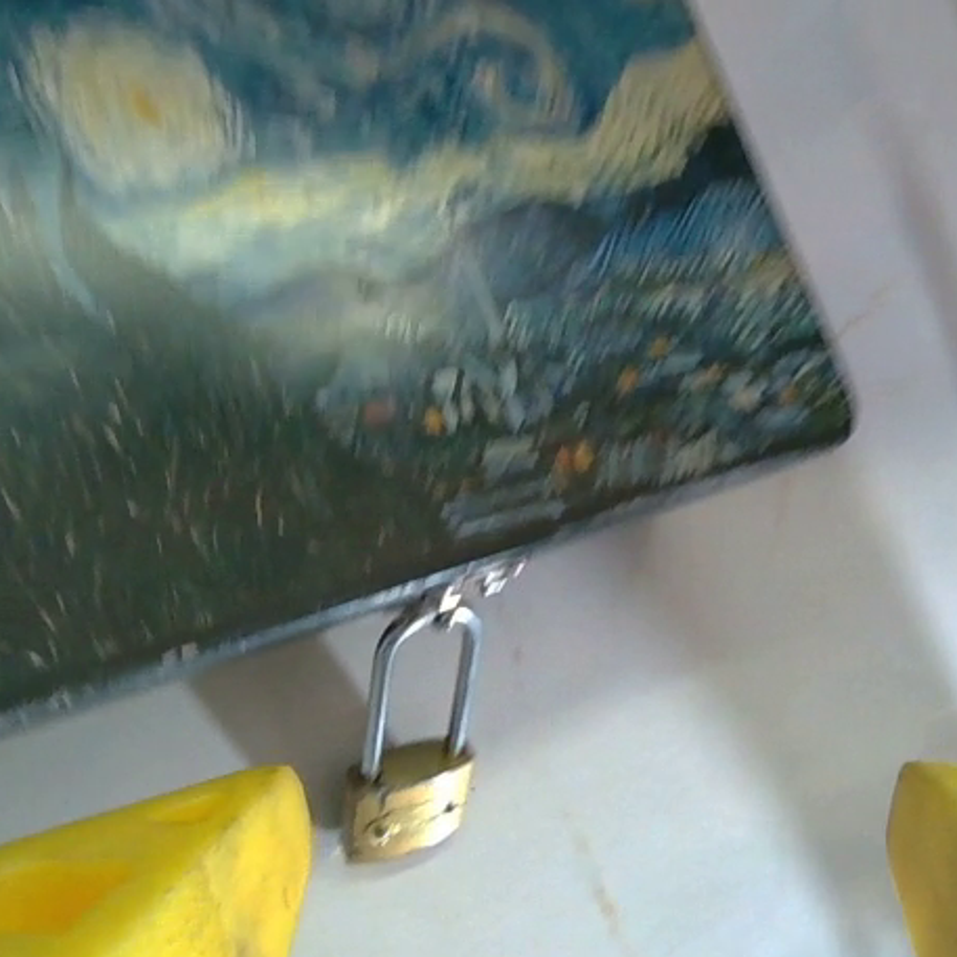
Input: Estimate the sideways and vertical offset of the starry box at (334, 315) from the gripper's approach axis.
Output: left 4.7 cm, then up 3.7 cm
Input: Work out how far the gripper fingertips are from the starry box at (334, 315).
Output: 9.6 cm
